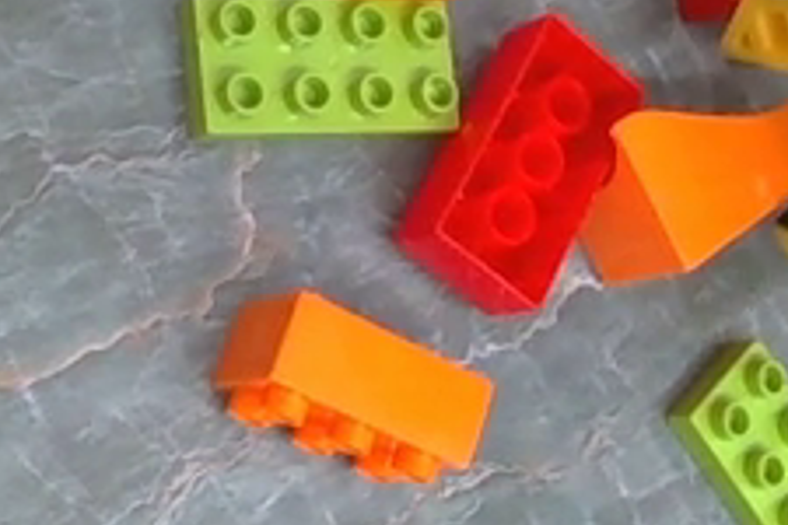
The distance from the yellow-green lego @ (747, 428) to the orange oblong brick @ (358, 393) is 11.9 centimetres.
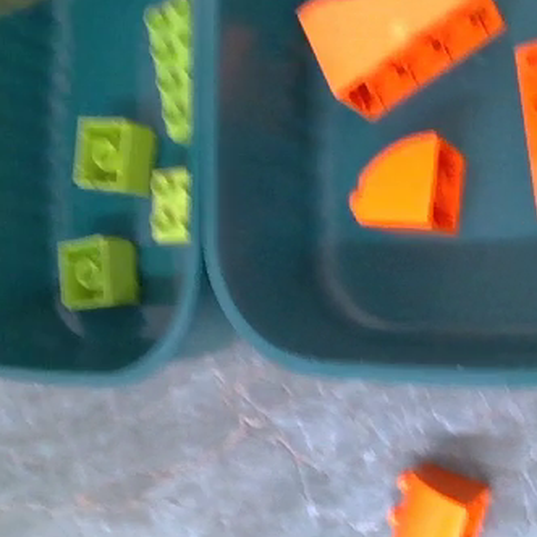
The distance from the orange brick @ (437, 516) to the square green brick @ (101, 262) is 20.4 centimetres.
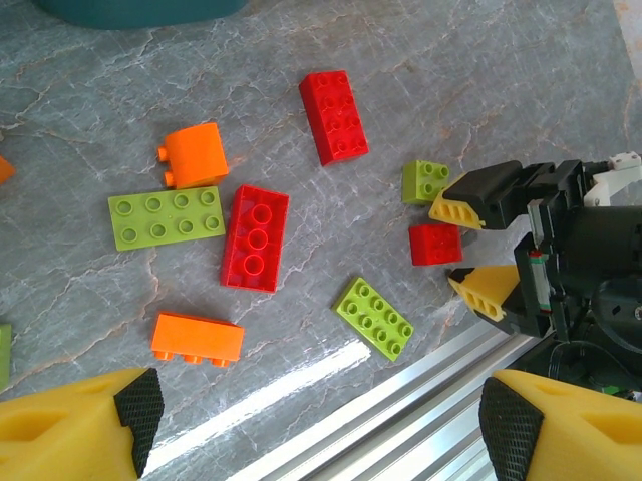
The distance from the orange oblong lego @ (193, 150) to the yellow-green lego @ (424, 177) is 17.8 centimetres.
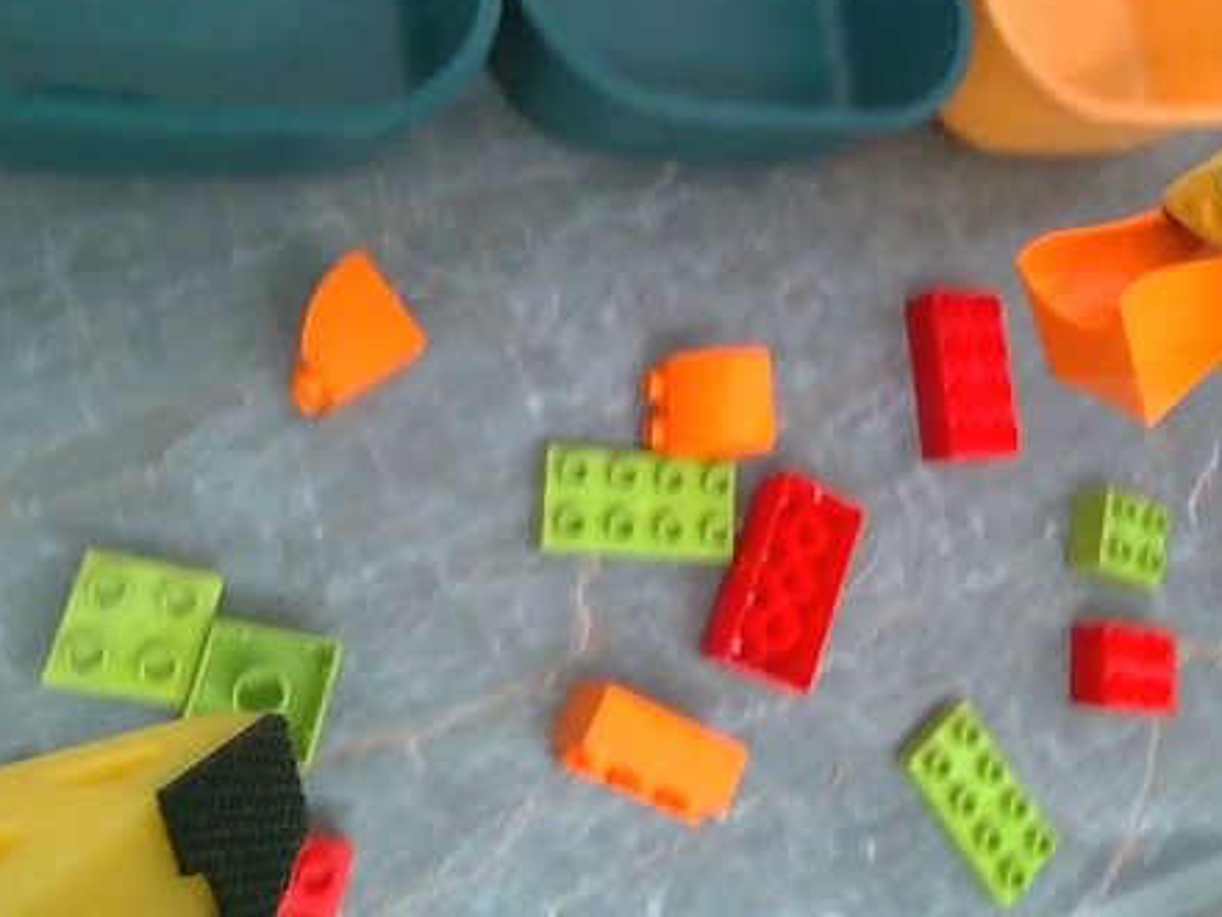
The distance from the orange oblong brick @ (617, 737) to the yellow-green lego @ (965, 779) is 13.8 centimetres.
